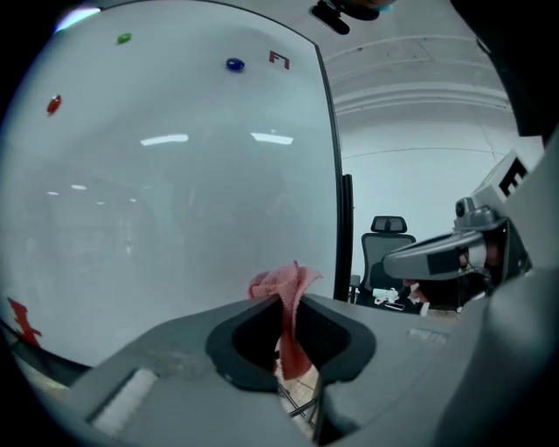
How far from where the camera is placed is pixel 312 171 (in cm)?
21.8

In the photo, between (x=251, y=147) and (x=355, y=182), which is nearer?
(x=251, y=147)

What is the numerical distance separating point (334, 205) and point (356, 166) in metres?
1.764

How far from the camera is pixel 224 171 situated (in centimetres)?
14.4

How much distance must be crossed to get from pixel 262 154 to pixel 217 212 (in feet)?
0.330

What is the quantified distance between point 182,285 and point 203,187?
0.112 meters

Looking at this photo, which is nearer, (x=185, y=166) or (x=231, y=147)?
(x=185, y=166)

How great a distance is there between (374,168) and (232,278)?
195.3 centimetres

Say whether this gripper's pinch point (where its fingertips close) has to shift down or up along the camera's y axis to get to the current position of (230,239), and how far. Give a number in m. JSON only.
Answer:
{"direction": "up", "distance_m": 0.038}

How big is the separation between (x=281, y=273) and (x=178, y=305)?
0.411ft

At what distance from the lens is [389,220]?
1.024 m

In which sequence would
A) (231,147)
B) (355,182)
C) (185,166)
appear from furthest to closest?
(355,182), (231,147), (185,166)

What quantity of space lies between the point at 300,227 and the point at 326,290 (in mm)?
135

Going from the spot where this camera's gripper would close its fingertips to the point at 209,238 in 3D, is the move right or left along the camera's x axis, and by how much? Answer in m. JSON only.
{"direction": "left", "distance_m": 0.089}

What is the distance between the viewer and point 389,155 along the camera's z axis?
1.268m

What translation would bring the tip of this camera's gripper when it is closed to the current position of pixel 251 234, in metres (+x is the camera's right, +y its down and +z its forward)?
(-0.045, -0.043, 0.052)

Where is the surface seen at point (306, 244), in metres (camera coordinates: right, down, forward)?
(0.038, 0.030, 0.206)

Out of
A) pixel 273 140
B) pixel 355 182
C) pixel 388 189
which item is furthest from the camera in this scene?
pixel 355 182

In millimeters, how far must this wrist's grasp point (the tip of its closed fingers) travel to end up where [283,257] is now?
75

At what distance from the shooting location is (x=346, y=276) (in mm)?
245

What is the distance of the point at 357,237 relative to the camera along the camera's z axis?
1585 mm

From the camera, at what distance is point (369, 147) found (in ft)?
4.646

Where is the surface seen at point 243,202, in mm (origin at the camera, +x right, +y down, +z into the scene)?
(-47, -29, 157)

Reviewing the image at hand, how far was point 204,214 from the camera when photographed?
13.4 centimetres

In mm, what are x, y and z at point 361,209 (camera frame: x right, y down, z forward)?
(1025, -213, 1555)

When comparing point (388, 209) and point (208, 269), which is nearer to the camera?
point (208, 269)

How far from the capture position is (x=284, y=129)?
190mm
